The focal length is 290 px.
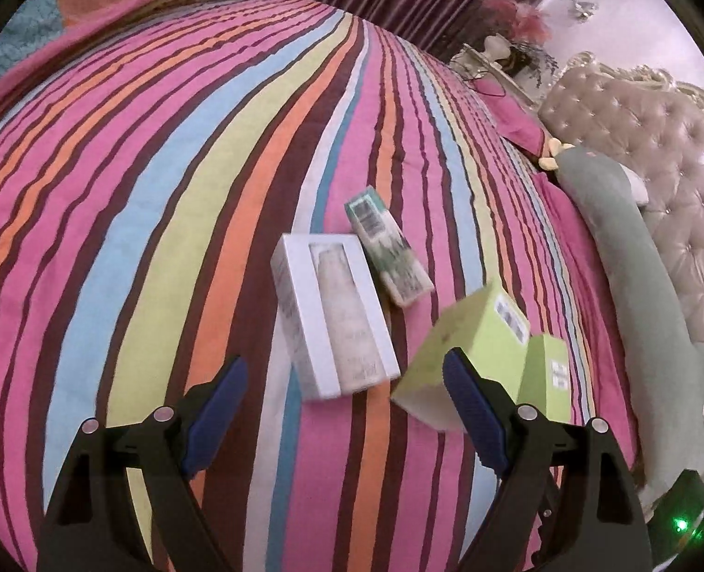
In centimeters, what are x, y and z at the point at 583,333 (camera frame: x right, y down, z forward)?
(39.9, 8.3, 36.7)

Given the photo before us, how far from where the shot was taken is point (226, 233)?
157 mm

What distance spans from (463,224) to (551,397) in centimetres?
19.3

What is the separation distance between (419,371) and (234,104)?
26.3 centimetres

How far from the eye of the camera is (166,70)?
0.614 ft

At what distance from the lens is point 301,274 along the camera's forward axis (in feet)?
0.446

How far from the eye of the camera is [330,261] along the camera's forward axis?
145mm

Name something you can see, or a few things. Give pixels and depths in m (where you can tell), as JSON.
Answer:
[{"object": "tufted headboard", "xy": [647, 168]}, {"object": "lime green box", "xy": [473, 349]}, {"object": "teal patterned box", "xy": [389, 249], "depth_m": 0.151}, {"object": "white box", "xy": [333, 314], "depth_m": 0.134}, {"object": "striped bedspread", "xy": [159, 214], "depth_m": 0.140}]

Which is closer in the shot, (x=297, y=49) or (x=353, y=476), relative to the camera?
(x=353, y=476)

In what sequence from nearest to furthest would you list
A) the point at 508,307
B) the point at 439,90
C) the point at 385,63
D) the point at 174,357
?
the point at 174,357 < the point at 508,307 < the point at 385,63 < the point at 439,90

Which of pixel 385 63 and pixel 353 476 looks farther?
pixel 385 63

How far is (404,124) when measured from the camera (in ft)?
1.077

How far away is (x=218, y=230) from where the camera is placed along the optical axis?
0.156 meters

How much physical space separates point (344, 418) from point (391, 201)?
17.8 cm

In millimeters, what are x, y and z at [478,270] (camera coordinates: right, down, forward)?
(124, -15, 261)

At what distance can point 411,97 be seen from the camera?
0.410 metres

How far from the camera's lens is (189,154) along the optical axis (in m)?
0.165

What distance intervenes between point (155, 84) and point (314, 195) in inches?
8.16
